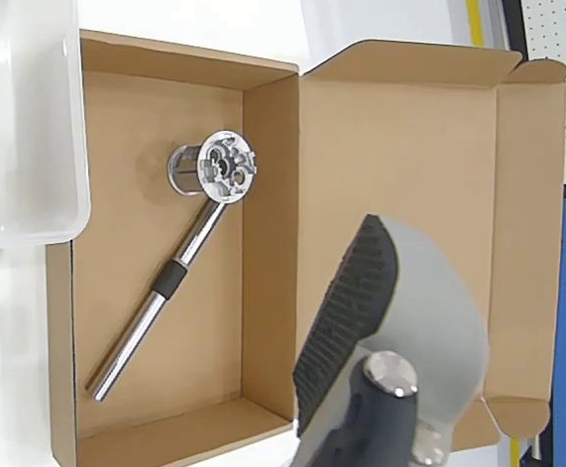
[request] Between the spot at pixel <365, 203> and the round flanged fitting @ <223, 163>, what's closest to the camera?
[reply] Going with the round flanged fitting @ <223, 163>.
[request] Between the spot at pixel <390, 88> and the spot at pixel <130, 198>, what's closest to the camera?
[reply] That would be the spot at pixel <130, 198>.
[request] distance the round flanged fitting @ <223, 163> and the steel rod @ <150, 314>
[reply] I get 14.2 cm.
[request] camera distance: the steel rod @ <150, 314> less than the spot at pixel <492, 282>? Return a boolean.
[reply] True
